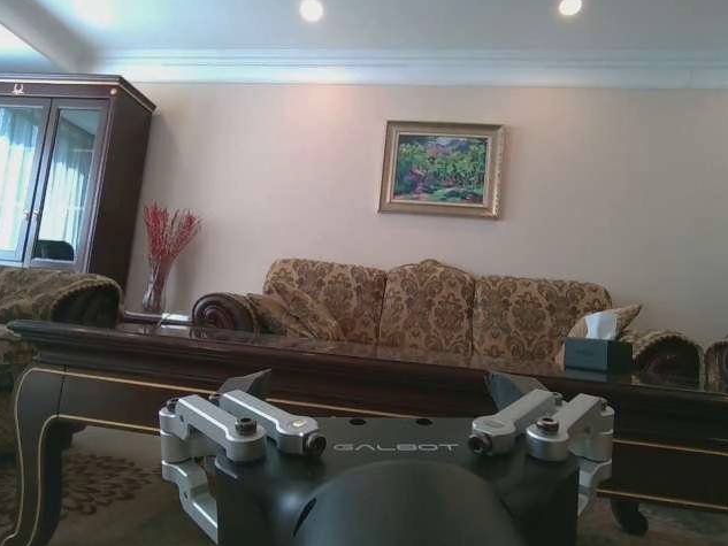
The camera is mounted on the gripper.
1. How much distance separates the camera from the surface at [523, 101]? Give it in meters. Tell me briefly.
3.05 metres from the camera.
2. Find the distance between the surface at [378, 86] and the camera. Give it in meters. Tell me briefly.
3.20 metres.
3. How much distance separates the camera from the surface at [74, 25]? Give it in meters. Tell me briefly.
Approximately 3.21 metres.
4. what is distance of the surface at [167, 355] to the camera
Give it in meters. Tell me briefly.
Roughly 0.93 metres.
5. Tell me the distance from the viewpoint to the surface at [636, 267]. Give it in meters. Answer in a sentence.
The depth is 2.80 metres.
6. distance camera the surface at [290, 375]
Give it in meters. Tell me briefly.
About 0.90 metres from the camera.
